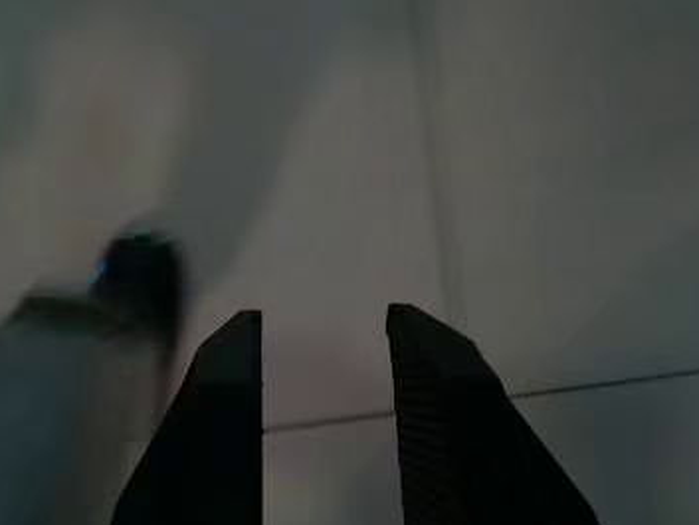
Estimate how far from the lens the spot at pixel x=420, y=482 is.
9.0 cm
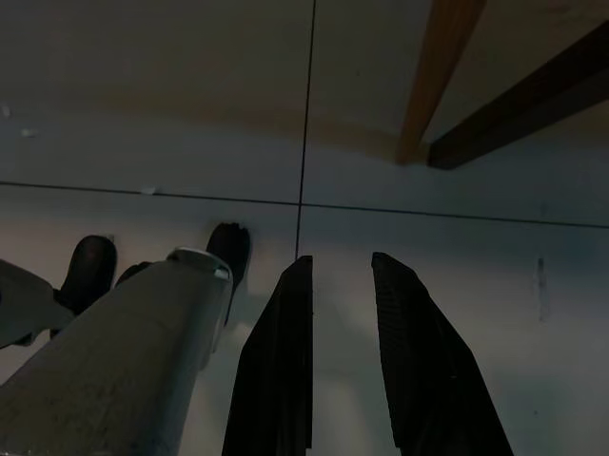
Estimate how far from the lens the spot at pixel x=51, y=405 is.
11.9 cm
